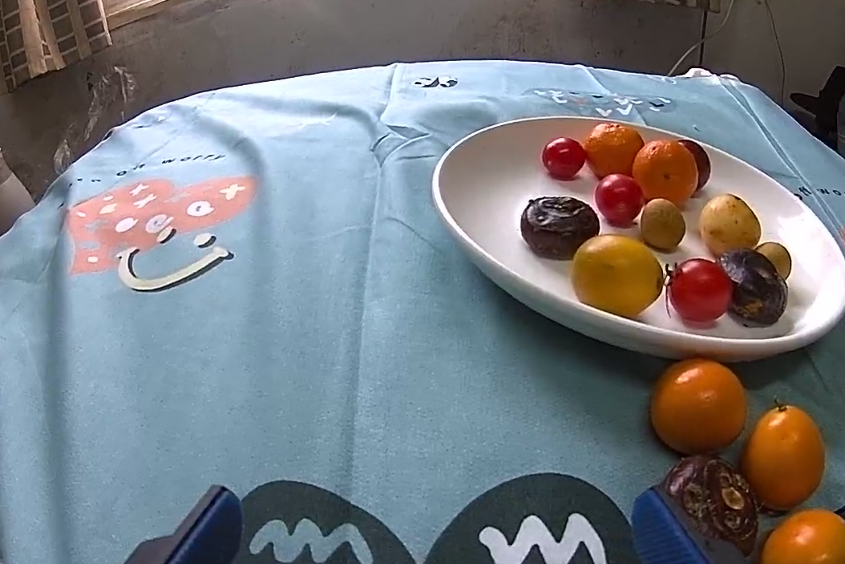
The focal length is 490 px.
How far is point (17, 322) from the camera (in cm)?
21.8
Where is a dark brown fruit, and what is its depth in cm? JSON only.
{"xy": [557, 225], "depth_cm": 24.3}
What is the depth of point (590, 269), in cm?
20.3
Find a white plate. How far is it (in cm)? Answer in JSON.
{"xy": [486, 179], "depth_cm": 29.8}
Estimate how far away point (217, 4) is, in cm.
79.1
